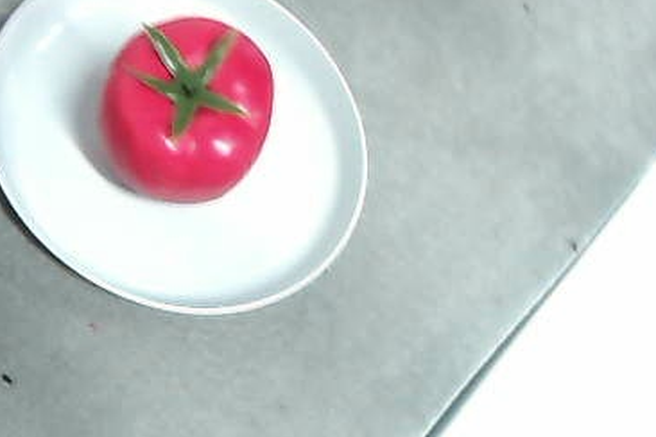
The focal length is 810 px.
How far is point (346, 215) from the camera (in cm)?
41.1
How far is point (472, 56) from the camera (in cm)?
49.2
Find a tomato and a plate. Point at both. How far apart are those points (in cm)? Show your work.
Tomato: pixel (189, 94), depth ≈ 33.9 cm
Plate: pixel (244, 249), depth ≈ 39.8 cm
Difference in the image plane ≈ 6.4 cm
Depth difference = 39.8 - 33.9 = 5.9 cm
Distance = √(difference in the image plane² + depth difference²) = √(6.4² + 5.9²) = 8.7 cm
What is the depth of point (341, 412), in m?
0.393
